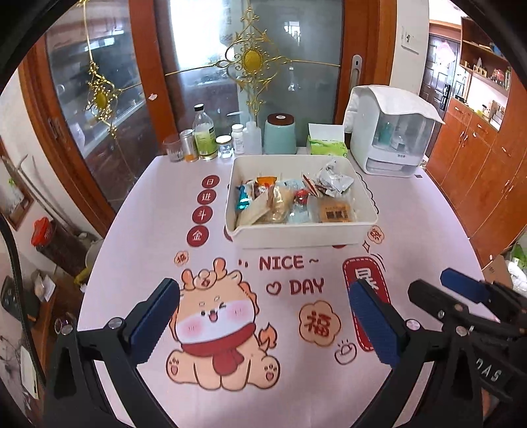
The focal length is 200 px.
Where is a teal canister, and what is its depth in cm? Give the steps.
Position in the image: (280, 134)
Opposite edges: (263, 133), (295, 133)
Size in the image = 295 - 263 = 32 px
Actual size: about 10.0 cm
Depth = focal length * actual size / size in the image = 200 * 10.0 / 32 = 62.5 cm
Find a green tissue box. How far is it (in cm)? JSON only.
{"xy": [325, 141], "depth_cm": 60.4}
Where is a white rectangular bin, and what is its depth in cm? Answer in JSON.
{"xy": [296, 235], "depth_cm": 39.3}
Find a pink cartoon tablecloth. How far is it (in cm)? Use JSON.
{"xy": [263, 329], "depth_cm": 32.7}
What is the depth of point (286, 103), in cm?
61.6
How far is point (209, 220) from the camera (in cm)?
49.4
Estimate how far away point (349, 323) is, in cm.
32.2
